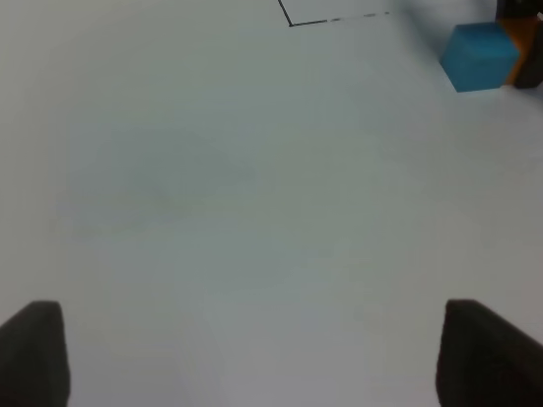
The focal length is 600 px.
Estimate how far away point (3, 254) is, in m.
0.369
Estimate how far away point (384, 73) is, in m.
0.499
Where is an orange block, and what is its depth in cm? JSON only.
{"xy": [520, 30], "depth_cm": 47.4}
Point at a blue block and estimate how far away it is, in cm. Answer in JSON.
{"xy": [481, 54], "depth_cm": 46.3}
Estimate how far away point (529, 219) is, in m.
0.417
